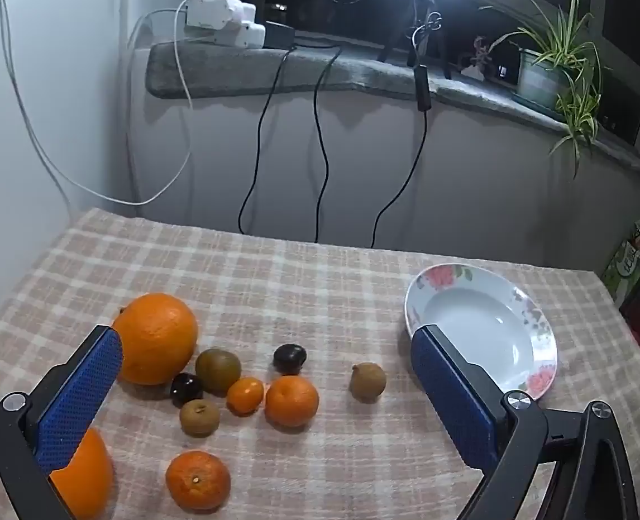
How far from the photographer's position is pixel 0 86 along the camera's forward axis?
17.4cm

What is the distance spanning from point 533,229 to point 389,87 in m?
0.445

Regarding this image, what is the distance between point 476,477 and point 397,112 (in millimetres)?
479

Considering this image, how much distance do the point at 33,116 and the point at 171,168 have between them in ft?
0.946

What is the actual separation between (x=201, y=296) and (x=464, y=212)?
1.634 feet

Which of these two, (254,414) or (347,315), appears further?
(347,315)

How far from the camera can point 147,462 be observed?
17.9 cm

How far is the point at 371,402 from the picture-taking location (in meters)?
0.258

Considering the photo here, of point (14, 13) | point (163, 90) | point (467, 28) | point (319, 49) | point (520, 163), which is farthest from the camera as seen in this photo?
point (467, 28)

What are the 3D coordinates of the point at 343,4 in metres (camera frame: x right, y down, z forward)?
(0.120, -0.887, 0.964)

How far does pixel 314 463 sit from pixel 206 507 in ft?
0.263

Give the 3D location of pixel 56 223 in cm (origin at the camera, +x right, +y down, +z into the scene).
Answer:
(-31.4, -3.7, 32.2)

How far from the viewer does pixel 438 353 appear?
0.095 m

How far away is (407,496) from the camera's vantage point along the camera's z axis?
0.195 m

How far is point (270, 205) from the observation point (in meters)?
0.578

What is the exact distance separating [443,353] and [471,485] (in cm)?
19.9

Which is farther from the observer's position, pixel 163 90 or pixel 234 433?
pixel 163 90

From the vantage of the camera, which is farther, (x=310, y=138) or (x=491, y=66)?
(x=491, y=66)

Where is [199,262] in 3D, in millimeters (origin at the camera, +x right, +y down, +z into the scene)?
(-125, 3, 343)

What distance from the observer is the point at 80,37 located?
10.78 inches

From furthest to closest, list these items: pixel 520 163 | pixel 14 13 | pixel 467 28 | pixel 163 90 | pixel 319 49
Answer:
1. pixel 467 28
2. pixel 520 163
3. pixel 319 49
4. pixel 163 90
5. pixel 14 13

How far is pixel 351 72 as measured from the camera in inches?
17.06

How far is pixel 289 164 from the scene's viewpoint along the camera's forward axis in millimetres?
532
